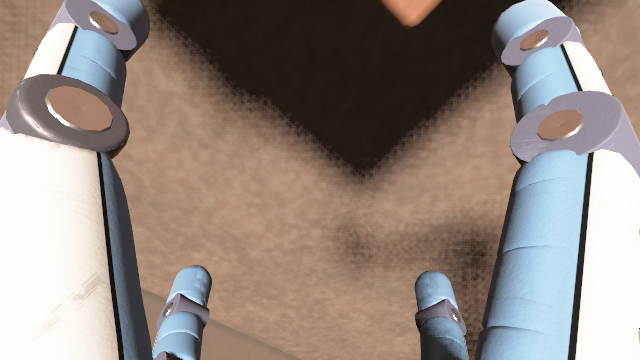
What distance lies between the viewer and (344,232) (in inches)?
54.69

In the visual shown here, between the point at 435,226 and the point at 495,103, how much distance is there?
0.54 metres

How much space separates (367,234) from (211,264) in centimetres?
71.6

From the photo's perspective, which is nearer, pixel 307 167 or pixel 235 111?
pixel 235 111

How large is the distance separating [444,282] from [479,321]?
1891mm

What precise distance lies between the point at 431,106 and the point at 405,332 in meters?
1.30

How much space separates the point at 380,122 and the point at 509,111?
1.345ft

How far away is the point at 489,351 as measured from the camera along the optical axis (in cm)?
4.6

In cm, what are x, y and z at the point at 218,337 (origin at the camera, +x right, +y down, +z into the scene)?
(-52.4, 81.4, 172.9)

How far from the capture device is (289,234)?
1400 mm

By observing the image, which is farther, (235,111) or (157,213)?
(157,213)

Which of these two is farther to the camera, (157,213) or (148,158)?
(157,213)

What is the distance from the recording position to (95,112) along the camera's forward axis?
0.203ft

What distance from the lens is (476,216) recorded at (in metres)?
1.33

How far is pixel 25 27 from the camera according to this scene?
3.096 feet

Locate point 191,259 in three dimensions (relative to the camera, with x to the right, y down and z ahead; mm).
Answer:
(-574, 355, 1497)

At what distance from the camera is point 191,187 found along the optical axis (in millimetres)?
1263

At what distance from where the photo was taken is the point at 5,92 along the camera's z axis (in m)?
1.05

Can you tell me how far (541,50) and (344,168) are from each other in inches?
44.43

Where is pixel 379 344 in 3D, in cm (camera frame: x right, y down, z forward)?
(33.6, 92.8, 188.9)

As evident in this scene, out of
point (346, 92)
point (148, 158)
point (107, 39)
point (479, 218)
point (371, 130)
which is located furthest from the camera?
point (479, 218)

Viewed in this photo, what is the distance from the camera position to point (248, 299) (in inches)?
65.44

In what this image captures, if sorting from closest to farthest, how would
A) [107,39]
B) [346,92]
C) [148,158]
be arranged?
1. [107,39]
2. [346,92]
3. [148,158]
